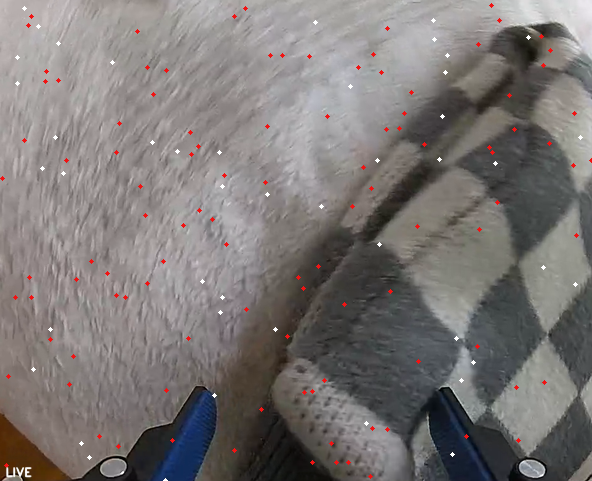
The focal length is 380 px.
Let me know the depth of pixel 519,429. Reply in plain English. The image puts pixel 519,429 at a depth of 0.150 metres.
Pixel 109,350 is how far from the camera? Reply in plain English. The camera is separated from pixel 109,350 by 0.126 metres.
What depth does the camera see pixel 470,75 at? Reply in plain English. Pixel 470,75 is at a depth of 0.187 metres.
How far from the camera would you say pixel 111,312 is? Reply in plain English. The estimated depth of pixel 111,312 from the camera is 0.128 metres.
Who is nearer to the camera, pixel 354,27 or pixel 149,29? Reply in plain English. Out of pixel 354,27 and pixel 149,29, closest to the camera is pixel 149,29.
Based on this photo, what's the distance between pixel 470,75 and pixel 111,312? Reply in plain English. Pixel 470,75 and pixel 111,312 are 0.216 metres apart.
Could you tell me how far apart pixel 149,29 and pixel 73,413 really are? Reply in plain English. The straight-line distance between pixel 149,29 and pixel 73,413 is 0.163 metres.
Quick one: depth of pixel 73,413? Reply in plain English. The camera is separated from pixel 73,413 by 0.117 metres.
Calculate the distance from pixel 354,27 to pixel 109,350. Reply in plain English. The actual distance between pixel 354,27 and pixel 109,350 is close to 0.189 metres.
